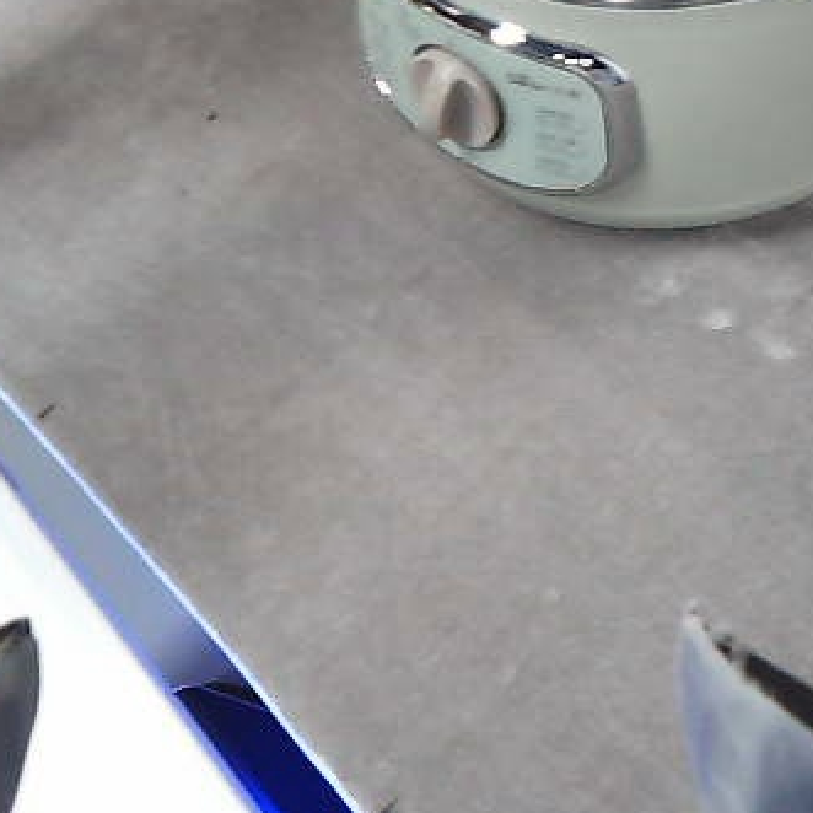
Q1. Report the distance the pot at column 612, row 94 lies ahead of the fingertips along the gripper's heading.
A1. 10.4 inches.

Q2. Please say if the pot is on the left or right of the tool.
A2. Right.

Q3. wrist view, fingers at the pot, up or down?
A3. Up.

